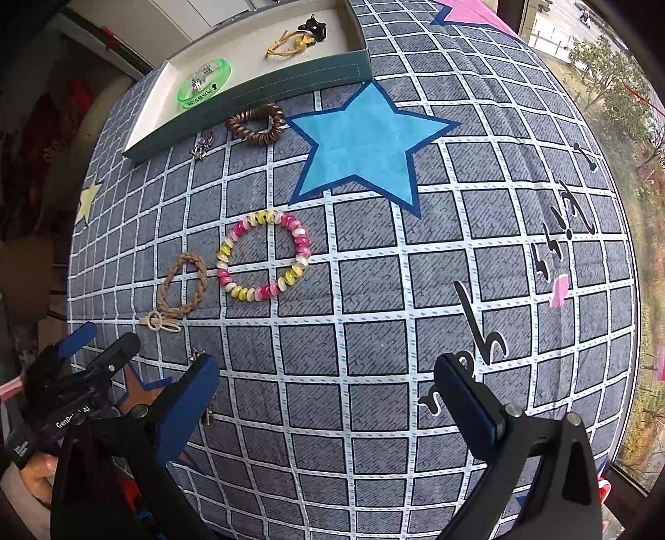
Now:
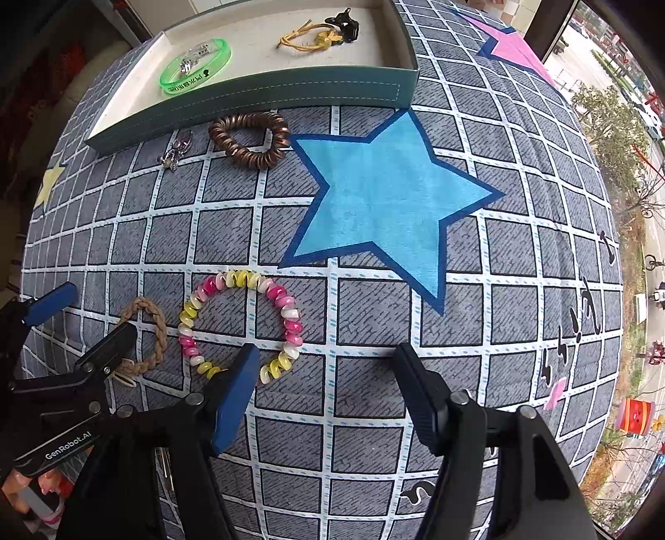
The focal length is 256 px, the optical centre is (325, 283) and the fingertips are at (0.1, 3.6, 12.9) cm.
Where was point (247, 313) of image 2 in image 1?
[268, 242]
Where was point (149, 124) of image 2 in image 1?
[176, 131]
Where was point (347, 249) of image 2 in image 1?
[336, 182]
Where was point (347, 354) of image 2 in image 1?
[347, 257]
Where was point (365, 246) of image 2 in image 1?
[350, 178]
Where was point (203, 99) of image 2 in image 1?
[217, 104]
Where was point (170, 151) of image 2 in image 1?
[198, 147]
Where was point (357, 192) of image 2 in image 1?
[340, 145]
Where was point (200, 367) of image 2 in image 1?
[233, 291]
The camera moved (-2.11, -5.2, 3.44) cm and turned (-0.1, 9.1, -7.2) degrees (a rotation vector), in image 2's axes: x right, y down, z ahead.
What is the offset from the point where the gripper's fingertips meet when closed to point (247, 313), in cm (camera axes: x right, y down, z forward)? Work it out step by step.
Same point in image 1: (268, 242)
Lens distortion: small
Without the rotation = (268, 242) rotated by (0.1, -9.1, 7.2) degrees = (230, 230)
Parallax in y = 230 − 313 = -83 px
Pixels from centre = 230 − 283 = -53 px
Depth = (focal length × move down − pixels from centre × move ahead) / parallax = (256 × (-5.2) − (-53) × 3.44) / (-83) = (-1331.2 − (-182.32)) / (-83) = -1148.88 / (-83) = 13.8 cm
Right of the camera ≈ -4.4 cm
Down from the camera ≈ 1.6 cm
From the fingertips = (right, down, depth) − fingertips = (-4.4, 1.6, 13.8) − (0.1, 3.6, 12.9) = (-4.5, -2.0, 0.9) cm
Between the fingers? maybe
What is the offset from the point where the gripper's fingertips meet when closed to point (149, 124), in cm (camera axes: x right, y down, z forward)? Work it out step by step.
Same point in image 1: (176, 131)
Lens distortion: too large to triangulate
Depth by eye ≈ 13.9 cm
Right of the camera ≈ -14.1 cm
Down from the camera ≈ -12.9 cm
From the fingertips = (right, down, depth) − fingertips = (-14.1, -12.9, 13.9) − (0.1, 3.6, 12.9) = (-14.2, -16.5, 1.0) cm
Between the fingers? no
